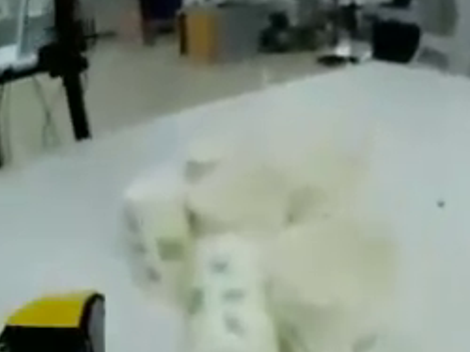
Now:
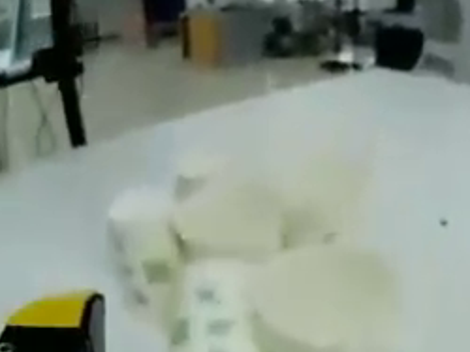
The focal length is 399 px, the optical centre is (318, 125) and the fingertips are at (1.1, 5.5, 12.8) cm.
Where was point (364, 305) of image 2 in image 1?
[367, 276]
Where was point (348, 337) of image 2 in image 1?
[353, 304]
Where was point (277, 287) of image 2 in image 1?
[286, 256]
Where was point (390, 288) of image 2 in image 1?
[390, 257]
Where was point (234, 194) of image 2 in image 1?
[241, 178]
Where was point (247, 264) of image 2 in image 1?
[256, 238]
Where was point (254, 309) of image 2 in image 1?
[266, 278]
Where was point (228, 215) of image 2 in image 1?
[238, 194]
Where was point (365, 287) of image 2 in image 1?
[367, 260]
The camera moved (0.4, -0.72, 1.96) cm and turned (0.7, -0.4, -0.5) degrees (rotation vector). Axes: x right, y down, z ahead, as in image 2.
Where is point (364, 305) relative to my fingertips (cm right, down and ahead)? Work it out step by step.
Match in image 1: (367, 276)
Lens distortion: too large to triangulate
Depth ≈ 17.5 cm
Right of the camera ≈ 2.2 cm
Down from the camera ≈ 8.5 cm
Offset = (right, down, depth) - fingertips = (2.2, 8.5, 17.5) - (1.1, 5.5, 12.8) = (1.1, 3.0, 4.7) cm
Between the fingers? no
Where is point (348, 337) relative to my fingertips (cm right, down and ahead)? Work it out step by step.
Match in image 1: (353, 304)
Lens distortion: too large to triangulate
Depth ≈ 16.1 cm
Right of the camera ≈ 1.3 cm
Down from the camera ≈ 9.5 cm
Offset = (right, down, depth) - fingertips = (1.3, 9.5, 16.1) - (1.1, 5.5, 12.8) = (0.2, 4.0, 3.3) cm
Between the fingers? no
